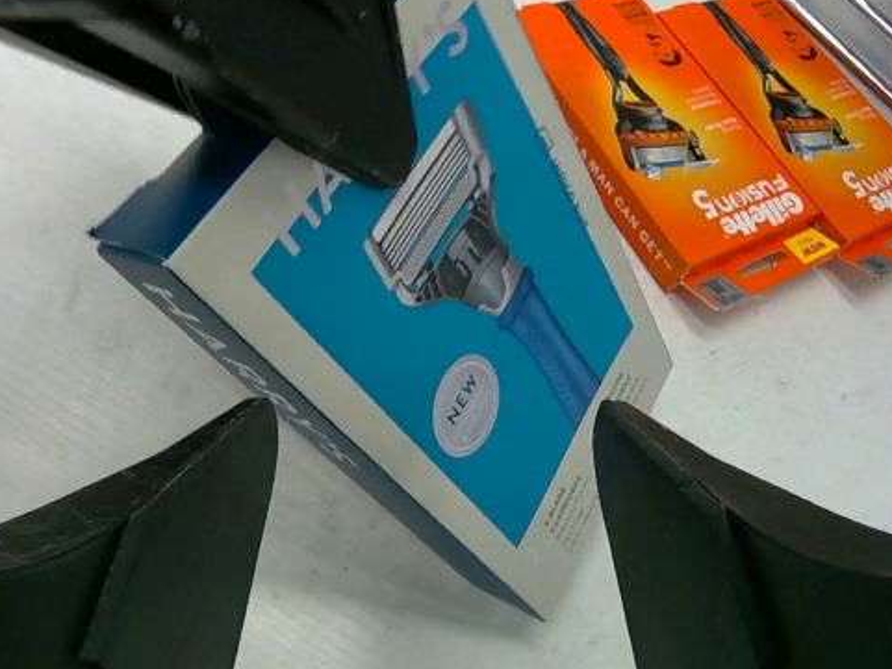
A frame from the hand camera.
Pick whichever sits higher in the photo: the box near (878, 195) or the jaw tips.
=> The box near (878, 195).
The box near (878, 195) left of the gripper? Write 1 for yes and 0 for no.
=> 0
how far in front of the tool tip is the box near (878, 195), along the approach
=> 22.3 cm.
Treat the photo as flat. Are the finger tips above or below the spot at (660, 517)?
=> Above.
